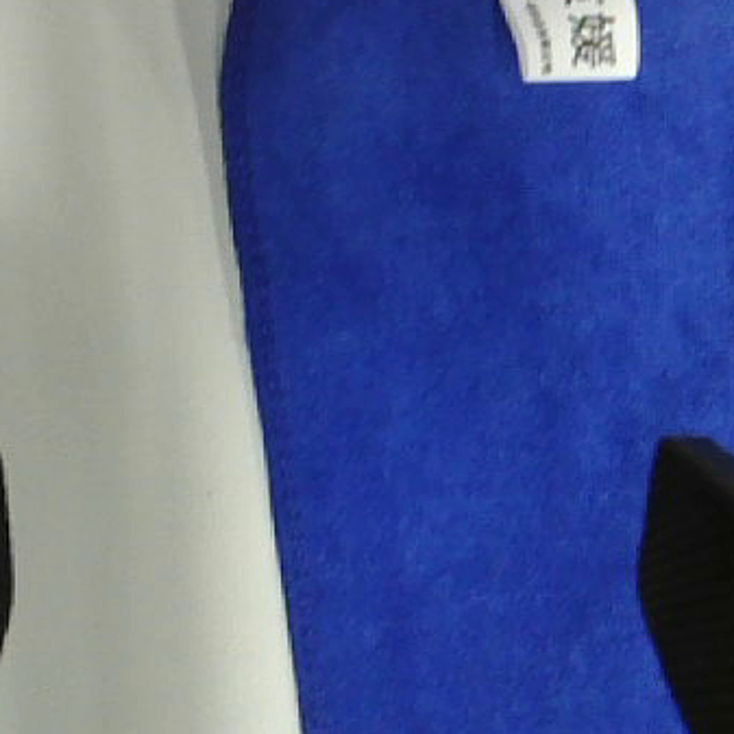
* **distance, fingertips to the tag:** 5.1 inches
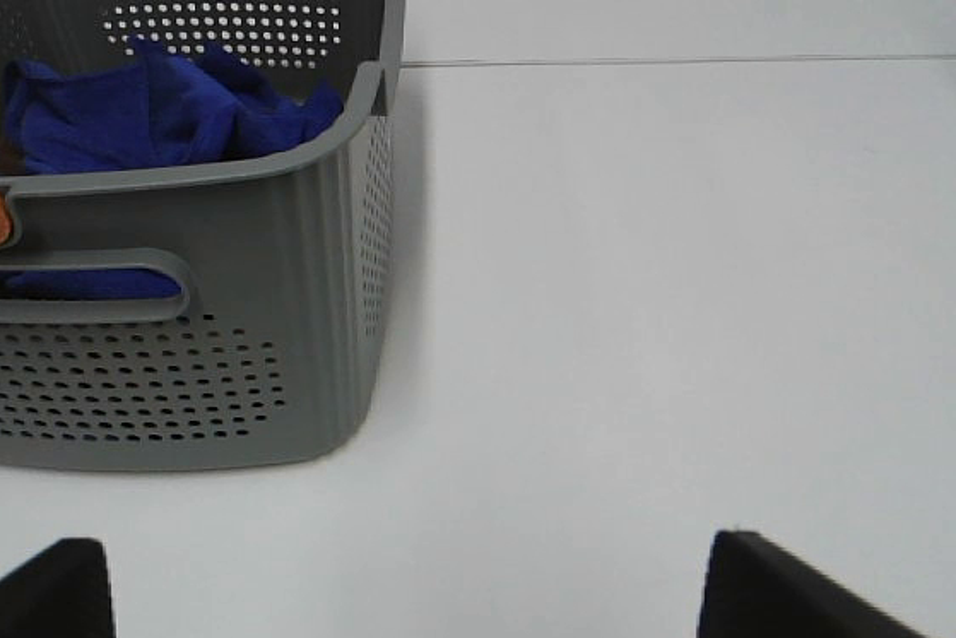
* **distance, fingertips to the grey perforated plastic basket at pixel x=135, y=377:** 10.7 inches
